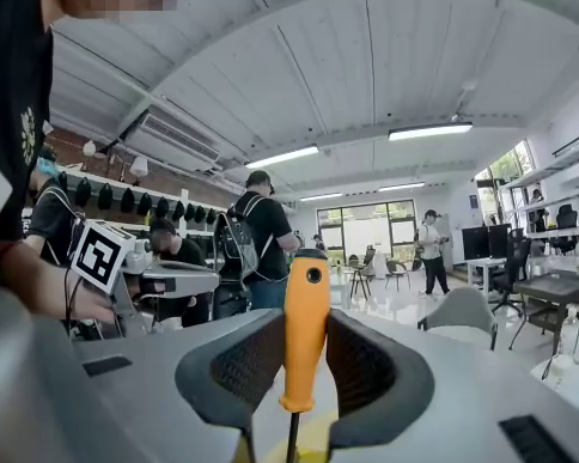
Between point [334, 138] and point [227, 157], what's the distance (centimeters)? Round it. Return JSON.
Answer: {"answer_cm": 204}
How far does point [312, 121] lie from the point of view of this shot (centimeters)? Round it. Return JSON.
Answer: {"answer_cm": 232}
Now find how far point [312, 121] is from point [171, 201]. Answer in centimeters. Round it. Return JSON.
Answer: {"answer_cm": 223}
What's the depth to point [266, 160] (centimeters)? Round it. Return JSON.
Answer: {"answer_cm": 269}
What distance is point [171, 201] from the camera at (centimeters)? Round it. Return JSON.
Answer: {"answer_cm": 217}
How far into the scene is point [227, 157], counting from the camera (centimeters)? Round it. Return JSON.
Answer: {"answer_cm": 328}
In terms of distance to the camera, which is greater: point [218, 102] or point [209, 87]? Return JSON.
Answer: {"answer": "point [218, 102]"}
